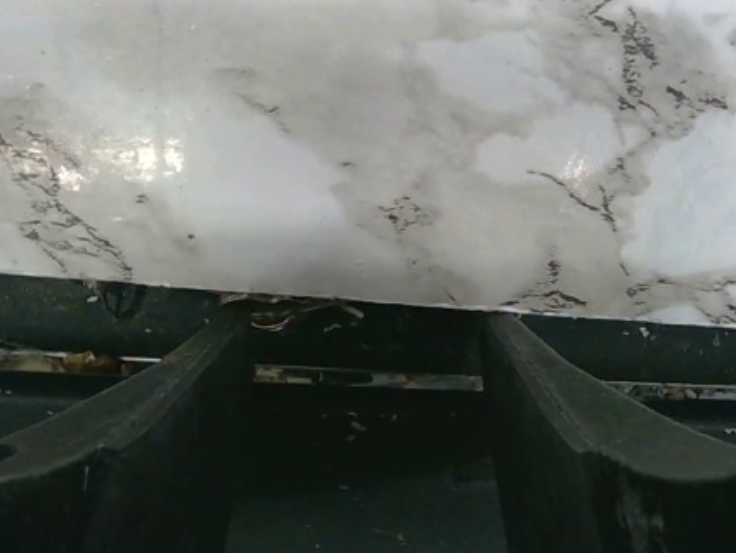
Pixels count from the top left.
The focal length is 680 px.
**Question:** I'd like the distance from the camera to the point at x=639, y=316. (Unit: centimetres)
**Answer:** Around 14.0 centimetres.

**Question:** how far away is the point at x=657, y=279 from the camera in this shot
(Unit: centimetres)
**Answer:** That's 13.7 centimetres.

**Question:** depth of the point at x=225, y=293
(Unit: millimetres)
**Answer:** It's 140 millimetres away.

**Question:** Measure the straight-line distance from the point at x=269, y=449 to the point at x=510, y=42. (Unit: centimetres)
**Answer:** roughly 9.9 centimetres

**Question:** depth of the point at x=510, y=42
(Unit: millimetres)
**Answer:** 119 millimetres from the camera.

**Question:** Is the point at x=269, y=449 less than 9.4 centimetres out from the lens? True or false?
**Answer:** False

